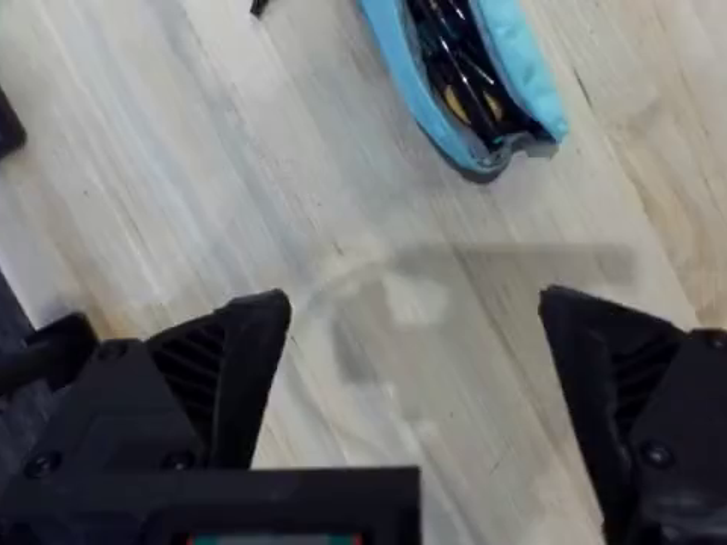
* **the spot at 329,311 distance from lens:** 420 millimeters
* **sensor-to-spot at 61,317 distance:** 446 millimeters
* **the spot at 70,374 observed depth:** 437 millimeters
* **the spot at 524,302 observed depth:** 400 millimeters
* **the spot at 456,358 camera depth:** 411 millimeters
